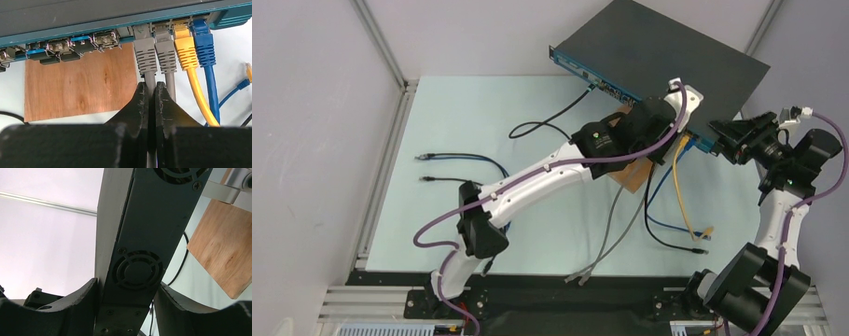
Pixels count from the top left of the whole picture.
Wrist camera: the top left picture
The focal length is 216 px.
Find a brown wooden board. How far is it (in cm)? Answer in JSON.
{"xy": [70, 83], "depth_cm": 42.2}
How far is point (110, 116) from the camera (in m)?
0.414
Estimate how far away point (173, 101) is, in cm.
10.6
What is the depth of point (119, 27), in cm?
13.5
